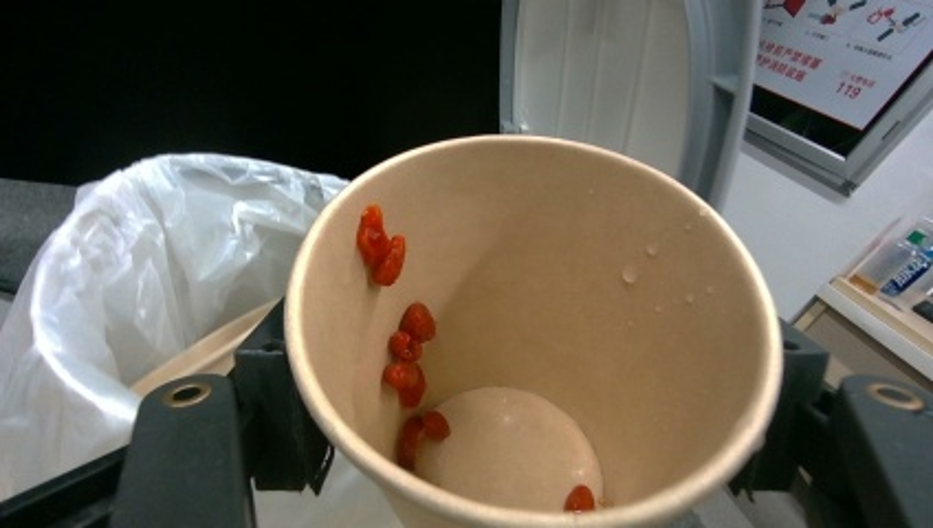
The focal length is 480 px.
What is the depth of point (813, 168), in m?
1.234
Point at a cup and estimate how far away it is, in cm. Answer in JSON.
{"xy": [582, 273], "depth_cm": 11.6}
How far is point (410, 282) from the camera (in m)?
0.113
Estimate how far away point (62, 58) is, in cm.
100.3
